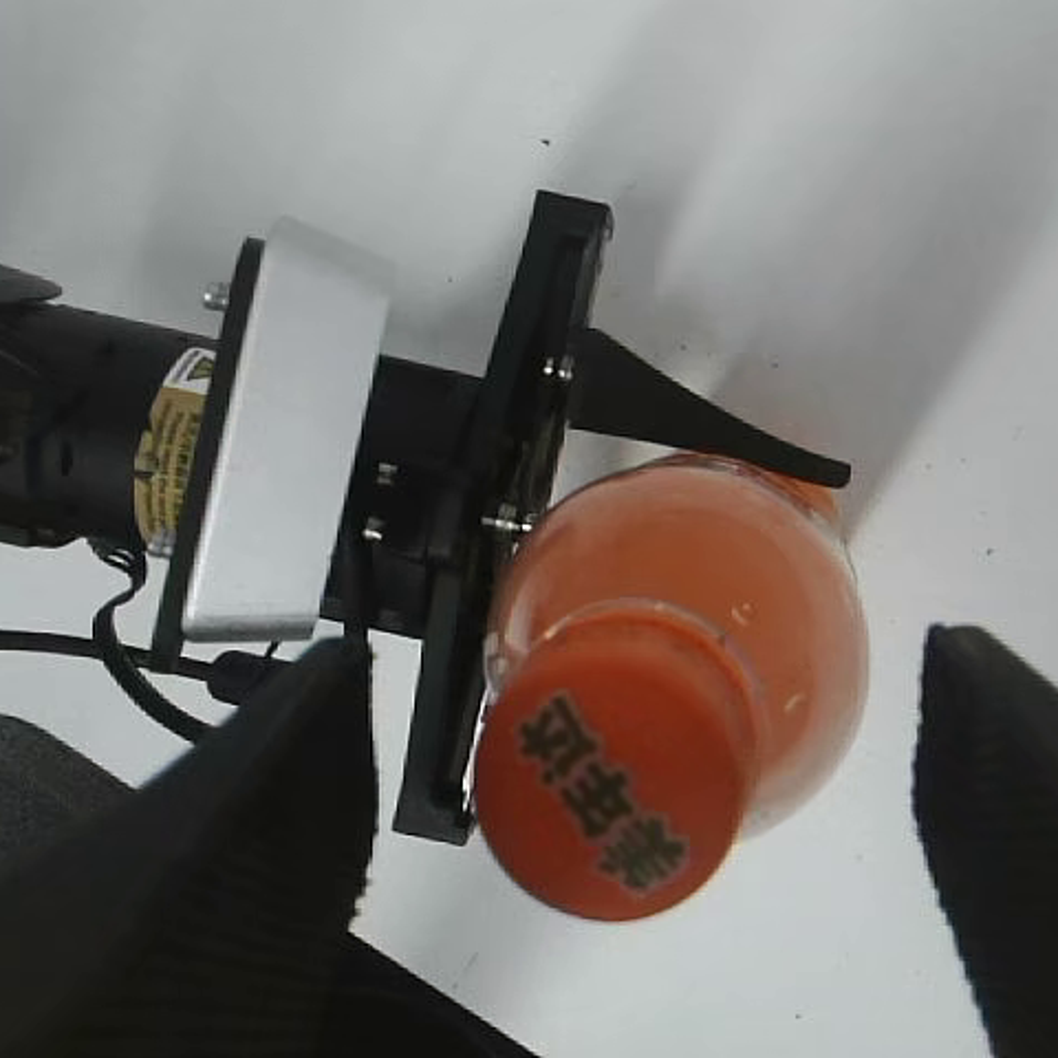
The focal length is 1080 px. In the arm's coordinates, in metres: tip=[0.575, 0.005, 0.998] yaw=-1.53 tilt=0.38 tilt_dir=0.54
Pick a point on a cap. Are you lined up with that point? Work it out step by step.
Cap: at (613, 770)
Going straight down, the gripper lands at: (649, 714)
Gap right in the image: about -0.001 m
Gap up in the image: about -0.002 m
Image right, in the arm's axes = (cos(yaw), sin(yaw)) = (cos(-1.53), sin(-1.53)) = (0.041, -0.999)
Image up, in the arm's axes = (-sin(yaw), cos(yaw)) = (0.999, 0.041)
Move = gap right * image right + gap up * image up = -0.001 * (0.041, -0.999) + (-0.002) * (0.999, 0.041) = (-0.002, 0.001) m
Goal = tip + move = (0.575, 0.005) + (-0.002, 0.001) = (0.573, 0.006) m
Length of the move = sqrt((-0.002)^2 + 0.001^2) = 0.002 m
Lined up (within 0.02 m)? 0.002 < 0.02, so yes
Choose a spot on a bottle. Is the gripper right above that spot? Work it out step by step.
Bottle: at (677, 644)
Going straight down, the gripper lands at: (649, 714)
Gap right in the image: about 0.004 m
Gap up in the image: about 0.009 m
Image right, in the arm's axes = (cos(yaw), sin(yaw)) = (cos(-1.53), sin(-1.53)) = (0.041, -0.999)
Image up, in the arm's axes = (-sin(yaw), cos(yaw)) = (0.999, 0.041)
Move = gap right * image right + gap up * image up = 0.004 * (0.041, -0.999) + 0.009 * (0.999, 0.041) = (0.009, -0.004) m
Goal = tip + move = (0.575, 0.005) + (0.009, -0.004) = (0.584, 0.001) m
Length of the move = sqrt(0.009^2 + (-0.004)^2) = 0.010 m
Lined up (within 0.02 m)? 0.010 < 0.02, so yes
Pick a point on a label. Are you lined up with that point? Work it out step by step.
Label: at (177, 413)
Going straight down, the gripper lands at: (649, 714)
Gap right in the image: about -0.128 m
Gap up in the image: about 0.030 m
Image right, in the arm's axes = (cos(yaw), sin(yaw)) = (cos(-1.53), sin(-1.53)) = (0.041, -0.999)
Image up, in the arm's axes = (-sin(yaw), cos(yaw)) = (0.999, 0.041)
Move = gap right * image right + gap up * image up = -0.128 * (0.041, -0.999) + 0.030 * (0.999, 0.041) = (0.025, 0.129) m
Goal = tip + move = (0.575, 0.005) + (0.025, 0.129) = (0.600, 0.134) m
Length of the move = sqrt(0.025^2 + 0.129^2) = 0.131 m
Lined up (within 0.02 m)? 0.131 >= 0.02, so no
